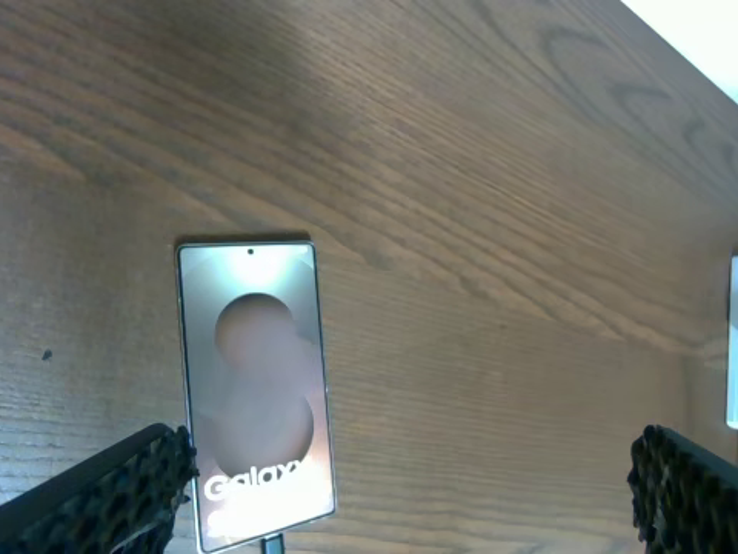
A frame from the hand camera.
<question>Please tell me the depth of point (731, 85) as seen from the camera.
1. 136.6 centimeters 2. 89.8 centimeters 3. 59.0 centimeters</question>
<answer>3.</answer>
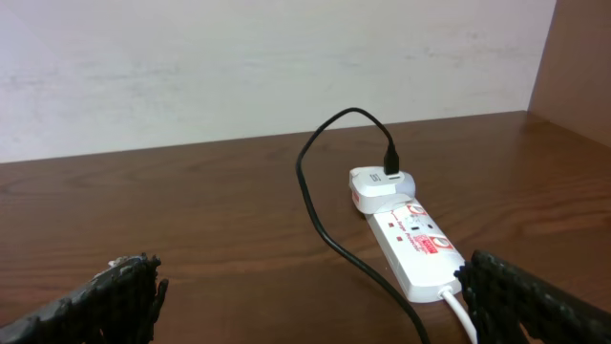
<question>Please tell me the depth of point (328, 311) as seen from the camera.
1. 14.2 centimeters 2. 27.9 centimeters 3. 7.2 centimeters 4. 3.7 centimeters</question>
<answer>2.</answer>
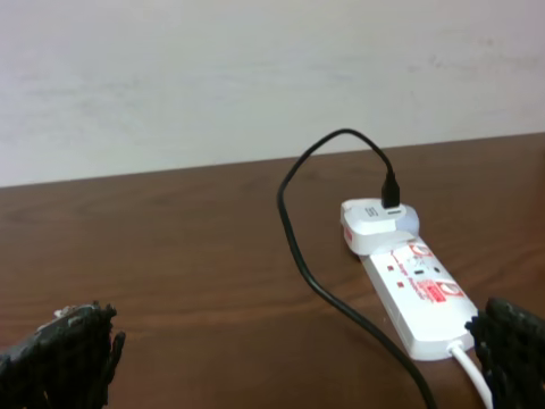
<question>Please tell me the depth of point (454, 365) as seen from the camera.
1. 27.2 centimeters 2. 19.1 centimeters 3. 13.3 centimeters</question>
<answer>1.</answer>
